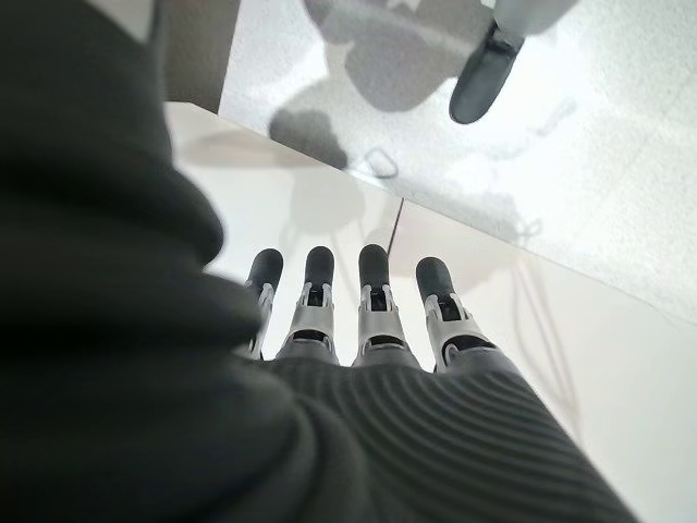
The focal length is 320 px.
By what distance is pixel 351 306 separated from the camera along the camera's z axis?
0.843 feet

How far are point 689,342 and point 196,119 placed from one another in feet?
2.593

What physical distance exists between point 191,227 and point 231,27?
2.109 ft

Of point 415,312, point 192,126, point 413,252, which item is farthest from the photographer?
point 192,126

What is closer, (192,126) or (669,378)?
(669,378)

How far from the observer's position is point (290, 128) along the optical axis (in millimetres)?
634

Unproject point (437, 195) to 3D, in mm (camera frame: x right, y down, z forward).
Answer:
(216, -128, 611)

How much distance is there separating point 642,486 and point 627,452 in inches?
1.00

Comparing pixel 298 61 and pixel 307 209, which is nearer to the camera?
pixel 307 209

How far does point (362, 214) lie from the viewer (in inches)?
16.96

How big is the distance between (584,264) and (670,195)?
155 millimetres

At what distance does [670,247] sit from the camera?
1.733 feet

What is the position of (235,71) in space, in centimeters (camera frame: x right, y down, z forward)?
(-16.5, -36.6, 61.8)

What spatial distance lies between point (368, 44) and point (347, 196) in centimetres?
28.0

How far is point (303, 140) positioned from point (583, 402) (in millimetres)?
574

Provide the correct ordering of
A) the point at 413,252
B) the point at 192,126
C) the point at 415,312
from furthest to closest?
the point at 192,126 > the point at 413,252 > the point at 415,312

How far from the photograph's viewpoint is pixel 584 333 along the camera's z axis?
342 millimetres

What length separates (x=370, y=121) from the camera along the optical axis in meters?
0.591

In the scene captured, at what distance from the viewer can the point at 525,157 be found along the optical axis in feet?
1.788

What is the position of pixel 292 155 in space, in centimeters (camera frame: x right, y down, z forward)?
(-5.0, -18.3, 54.6)

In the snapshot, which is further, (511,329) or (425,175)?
(425,175)

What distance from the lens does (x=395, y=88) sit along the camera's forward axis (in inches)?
21.85

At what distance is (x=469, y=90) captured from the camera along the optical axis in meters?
0.498
